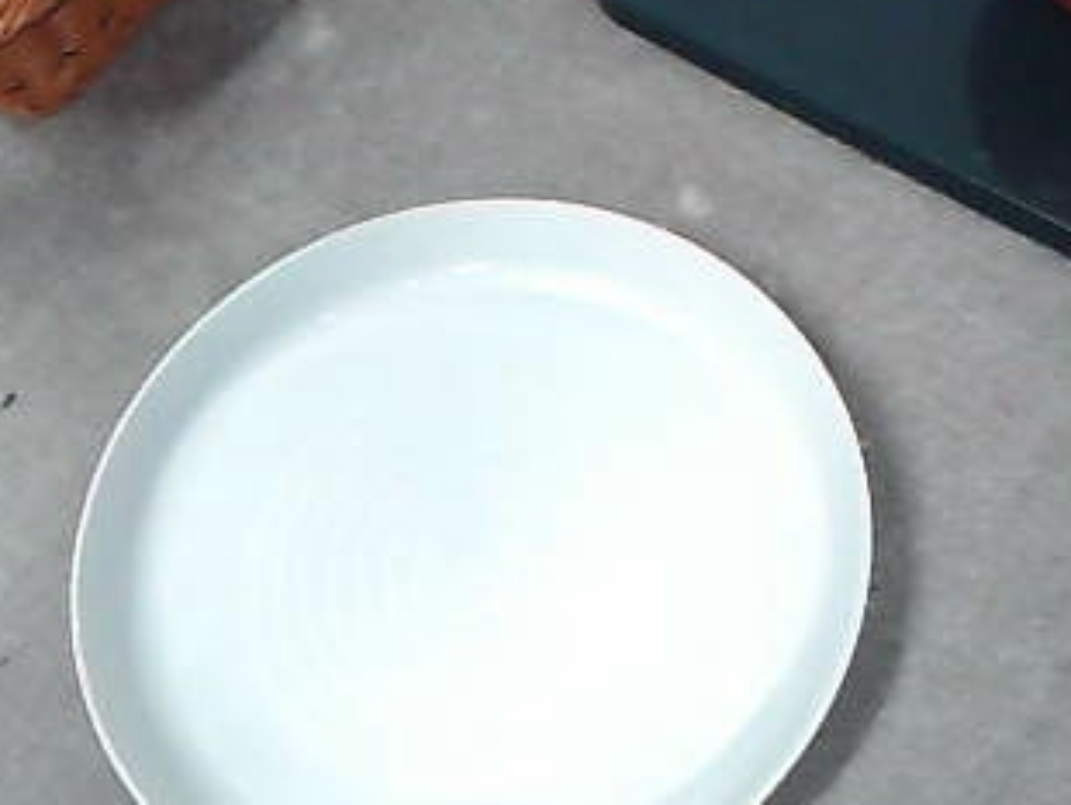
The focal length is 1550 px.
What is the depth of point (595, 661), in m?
0.352
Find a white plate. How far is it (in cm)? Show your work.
Pixel: (478, 540)
Edges: (74, 571), (868, 571)
Size in pixels = 868 - 74 = 794 px
Real size ≈ 18.4 cm
Depth = focal length * real size / size in pixels = 1550 * 18.4 / 794 = 35.9 cm
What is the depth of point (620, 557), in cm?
36.0
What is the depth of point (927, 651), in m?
0.338
